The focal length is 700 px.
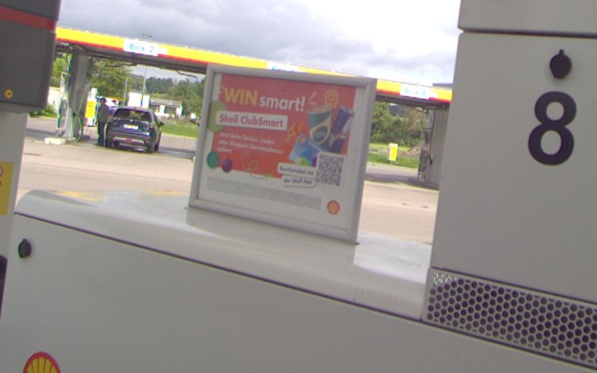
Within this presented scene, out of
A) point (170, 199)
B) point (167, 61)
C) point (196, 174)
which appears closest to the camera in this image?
point (170, 199)

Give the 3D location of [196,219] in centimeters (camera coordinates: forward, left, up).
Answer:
(1233, 171, -53)

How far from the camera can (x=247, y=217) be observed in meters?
13.5

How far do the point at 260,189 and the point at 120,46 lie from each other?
867cm

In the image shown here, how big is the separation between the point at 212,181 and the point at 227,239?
9766 millimetres

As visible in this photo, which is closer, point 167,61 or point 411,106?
point 167,61

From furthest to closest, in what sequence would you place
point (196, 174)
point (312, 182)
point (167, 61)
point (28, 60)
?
1. point (167, 61)
2. point (312, 182)
3. point (196, 174)
4. point (28, 60)

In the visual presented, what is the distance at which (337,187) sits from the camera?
2277cm

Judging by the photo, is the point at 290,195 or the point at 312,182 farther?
the point at 312,182

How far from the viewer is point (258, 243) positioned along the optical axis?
9291 millimetres

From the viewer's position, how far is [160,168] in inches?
841

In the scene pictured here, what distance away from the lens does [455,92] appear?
25491 millimetres

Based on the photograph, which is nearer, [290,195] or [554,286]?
[554,286]

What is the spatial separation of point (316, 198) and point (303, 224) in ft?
15.2

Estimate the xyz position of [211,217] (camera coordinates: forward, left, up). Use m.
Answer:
(12.82, 1.52, -0.52)

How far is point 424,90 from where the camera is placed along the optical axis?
25.3m

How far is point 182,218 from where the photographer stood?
1229 cm

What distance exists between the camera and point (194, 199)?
49.4 feet

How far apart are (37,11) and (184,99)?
72 centimetres

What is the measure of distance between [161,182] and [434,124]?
1541 cm

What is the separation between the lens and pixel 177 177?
61.5 ft

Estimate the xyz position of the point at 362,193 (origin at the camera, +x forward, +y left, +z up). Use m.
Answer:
(22.29, -2.08, -0.20)

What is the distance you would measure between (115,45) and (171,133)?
18.4 metres
